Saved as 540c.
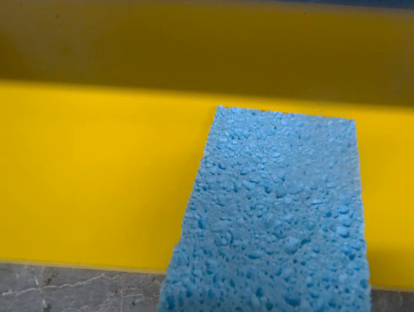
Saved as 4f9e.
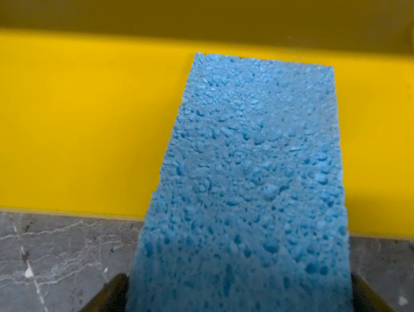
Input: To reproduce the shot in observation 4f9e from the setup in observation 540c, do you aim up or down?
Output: Down
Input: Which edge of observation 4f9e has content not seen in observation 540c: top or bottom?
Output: Bottom
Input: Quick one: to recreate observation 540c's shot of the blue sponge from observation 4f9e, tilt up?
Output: Yes
